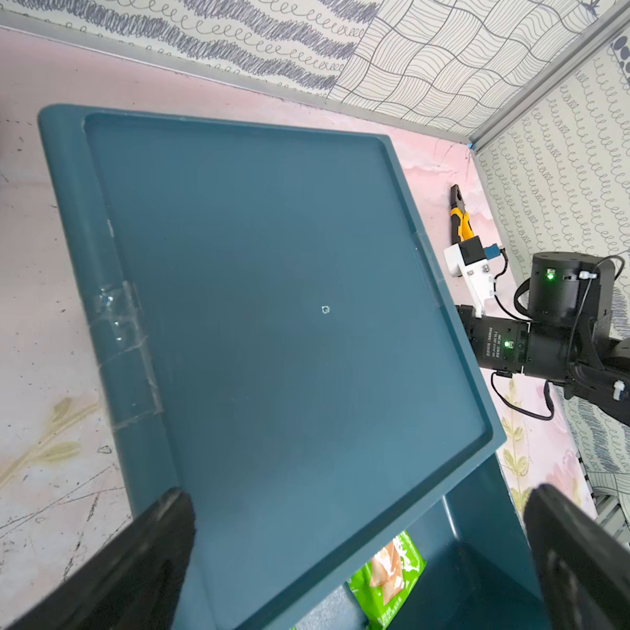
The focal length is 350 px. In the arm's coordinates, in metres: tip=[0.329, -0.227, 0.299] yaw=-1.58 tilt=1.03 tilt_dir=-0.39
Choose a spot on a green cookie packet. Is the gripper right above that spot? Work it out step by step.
Green cookie packet: at (384, 583)
Going straight down, the gripper lands at: (285, 501)
Gap right in the image ≈ 0.083 m
Gap up in the image ≈ -0.041 m
Image right, in the arm's axes = (cos(yaw), sin(yaw)) = (cos(-1.58), sin(-1.58)) = (-0.009, -1.000)
Image up, in the arm's axes = (-sin(yaw), cos(yaw)) = (1.000, -0.009)
Move = gap right × image right + gap up × image up = 0.083 × (-0.009, -1.000) + (-0.041) × (1.000, -0.009) = (-0.042, -0.083) m
New position = tip + move = (0.329, -0.227) + (-0.042, -0.083) = (0.287, -0.310) m
Length of the move = √((-0.042)² + (-0.083)²) = 0.093 m
Lined up (within 0.02 m)? 0.093 ≥ 0.02, so no
